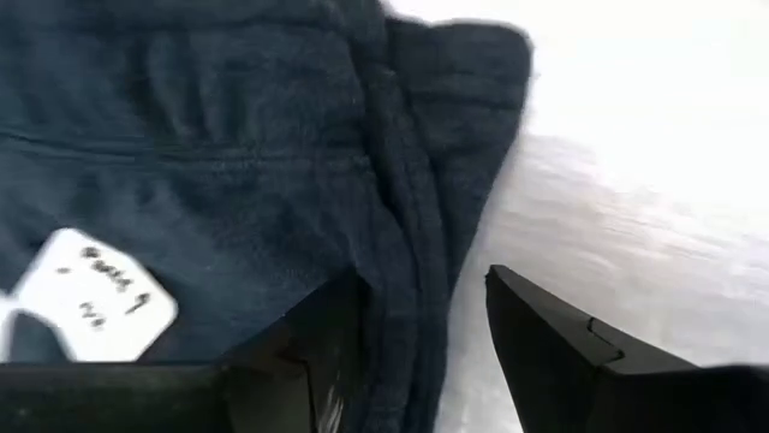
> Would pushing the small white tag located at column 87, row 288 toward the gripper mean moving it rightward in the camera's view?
yes
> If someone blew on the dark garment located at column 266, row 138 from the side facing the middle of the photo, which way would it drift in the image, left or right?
left
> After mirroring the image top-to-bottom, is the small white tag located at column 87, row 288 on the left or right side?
left
